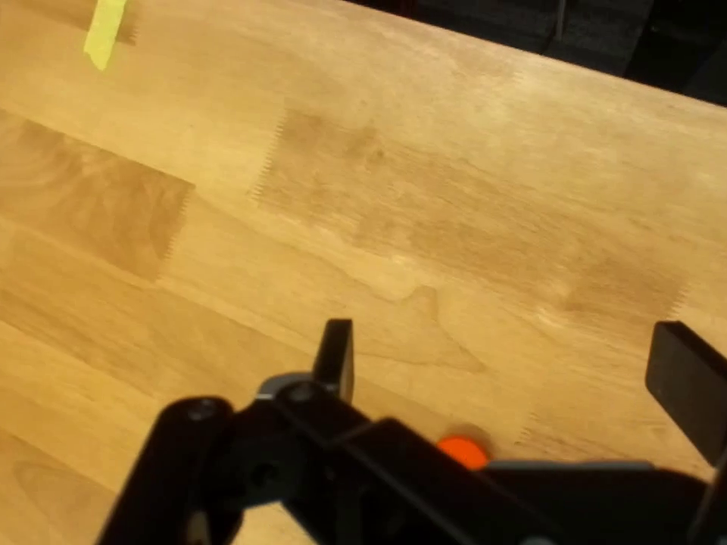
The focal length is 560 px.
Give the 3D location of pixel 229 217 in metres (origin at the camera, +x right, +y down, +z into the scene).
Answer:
(-0.090, -0.037, 0.384)

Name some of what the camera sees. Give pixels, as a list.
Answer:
- orange ring (466,451)

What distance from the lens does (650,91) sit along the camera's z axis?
30.8 cm

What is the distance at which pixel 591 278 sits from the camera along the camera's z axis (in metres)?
0.316

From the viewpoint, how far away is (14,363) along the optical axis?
43.9 cm

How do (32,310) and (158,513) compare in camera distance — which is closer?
(158,513)

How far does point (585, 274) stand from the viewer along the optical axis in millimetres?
317

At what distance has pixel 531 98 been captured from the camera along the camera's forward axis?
0.327 m

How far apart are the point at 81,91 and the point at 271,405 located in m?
0.393

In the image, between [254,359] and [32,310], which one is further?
[32,310]

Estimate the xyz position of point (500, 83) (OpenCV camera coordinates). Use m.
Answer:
(0.083, -0.114, 0.332)

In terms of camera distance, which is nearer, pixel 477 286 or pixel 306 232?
pixel 477 286

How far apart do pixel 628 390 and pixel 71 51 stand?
1.462 ft

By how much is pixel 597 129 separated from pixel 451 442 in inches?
8.02

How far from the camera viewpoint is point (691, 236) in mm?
300

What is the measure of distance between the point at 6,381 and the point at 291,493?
415mm

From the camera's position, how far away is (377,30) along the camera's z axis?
355mm

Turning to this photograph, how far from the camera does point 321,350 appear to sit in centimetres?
13.7
